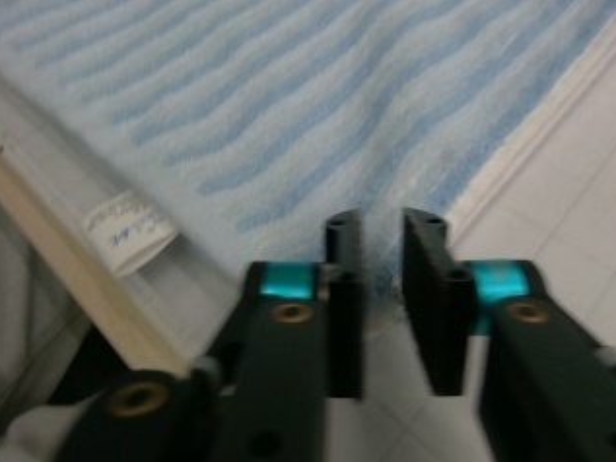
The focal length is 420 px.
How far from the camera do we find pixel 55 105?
18.2 centimetres

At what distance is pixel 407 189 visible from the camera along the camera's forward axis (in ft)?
0.45

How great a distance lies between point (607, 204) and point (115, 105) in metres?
0.18

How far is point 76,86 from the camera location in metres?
0.19

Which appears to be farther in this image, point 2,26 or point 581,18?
point 2,26

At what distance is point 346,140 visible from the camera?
0.15 m

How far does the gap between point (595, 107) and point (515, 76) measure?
0.102ft

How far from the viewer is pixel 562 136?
0.14 m

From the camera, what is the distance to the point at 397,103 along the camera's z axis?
6.25 inches

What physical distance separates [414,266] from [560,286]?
5.6 centimetres

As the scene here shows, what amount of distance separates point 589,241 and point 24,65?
0.24 m

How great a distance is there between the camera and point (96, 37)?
0.670ft

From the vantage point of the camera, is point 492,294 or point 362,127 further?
point 362,127

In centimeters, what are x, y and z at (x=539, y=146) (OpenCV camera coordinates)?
(8.0, -2.9, 14.1)

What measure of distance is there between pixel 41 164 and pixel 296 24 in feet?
0.40

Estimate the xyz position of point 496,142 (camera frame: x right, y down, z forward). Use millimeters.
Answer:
(66, -31, 143)

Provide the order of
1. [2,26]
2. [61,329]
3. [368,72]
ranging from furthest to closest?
1. [61,329]
2. [2,26]
3. [368,72]

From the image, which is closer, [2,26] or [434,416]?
[434,416]

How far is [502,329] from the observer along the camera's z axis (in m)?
0.06

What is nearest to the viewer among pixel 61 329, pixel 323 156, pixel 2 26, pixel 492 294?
pixel 492 294

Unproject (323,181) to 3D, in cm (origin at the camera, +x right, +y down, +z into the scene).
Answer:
(0.6, -1.7, 14.4)

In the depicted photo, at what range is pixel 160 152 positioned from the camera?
6.31 inches
